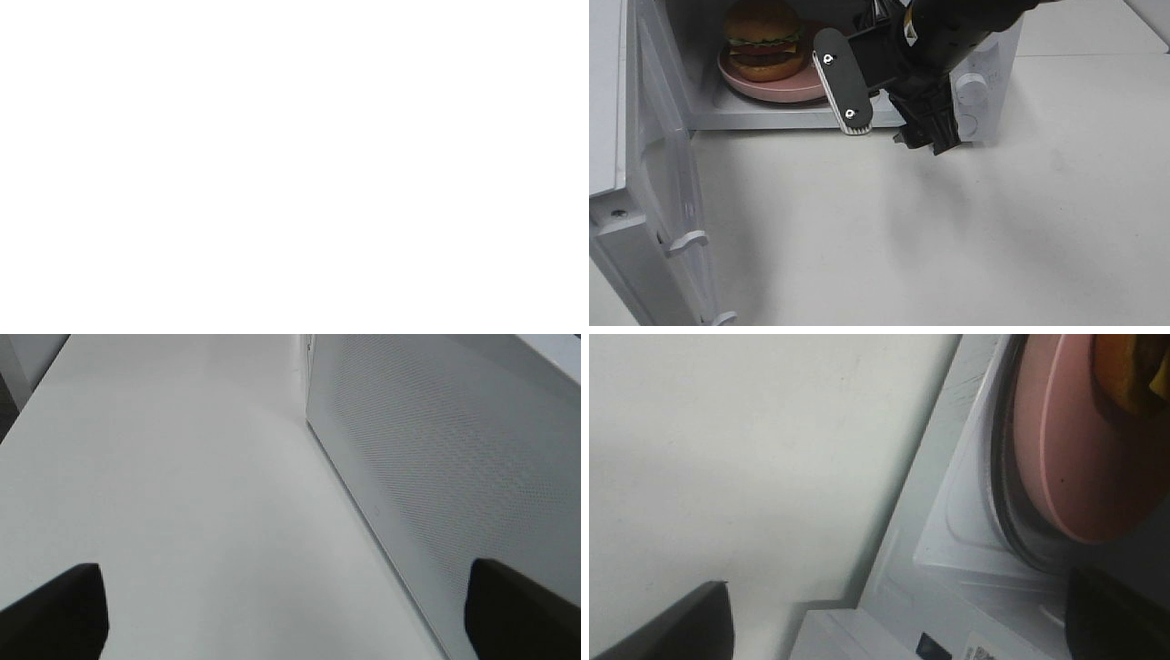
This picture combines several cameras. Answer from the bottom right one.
the burger near x=1147, y=336 z distance from camera = 27.0 cm
TCP aim correction toward the burger near x=1147, y=336 = right: 14.5 cm, up: 5.2 cm
